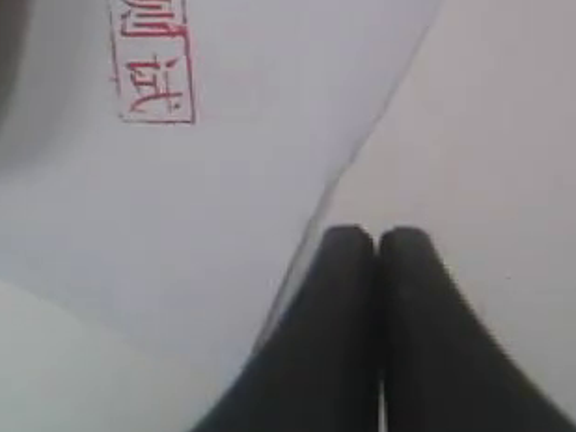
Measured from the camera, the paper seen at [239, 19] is 8.6in away.
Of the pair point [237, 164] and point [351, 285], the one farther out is point [237, 164].
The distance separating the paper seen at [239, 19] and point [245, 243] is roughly 2.3in.
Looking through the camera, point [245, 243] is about 9.4in away.
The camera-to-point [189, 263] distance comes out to 9.7in.
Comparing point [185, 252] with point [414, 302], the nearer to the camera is point [414, 302].
